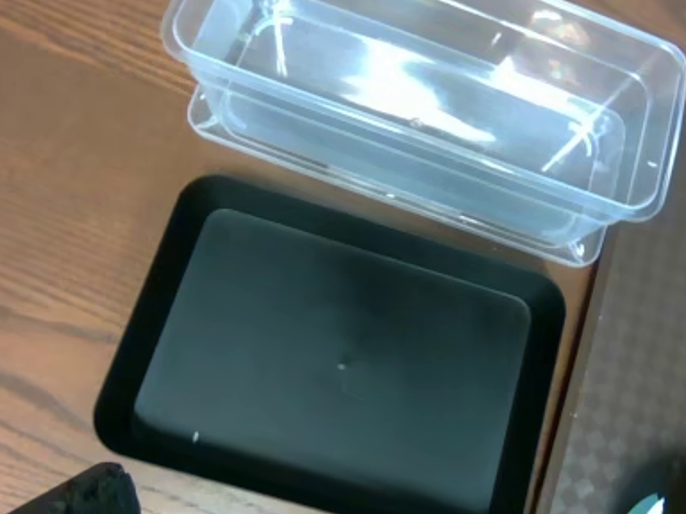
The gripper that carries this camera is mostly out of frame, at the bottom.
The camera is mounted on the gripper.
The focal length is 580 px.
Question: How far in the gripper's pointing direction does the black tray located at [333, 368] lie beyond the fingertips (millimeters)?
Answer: That'd be 263 millimeters.

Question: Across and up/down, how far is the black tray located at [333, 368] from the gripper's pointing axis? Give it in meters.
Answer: In gripper coordinates, pointing the fingers straight at the black tray located at [333, 368] calls for a shift of 0.043 meters to the left and 0.155 meters down.

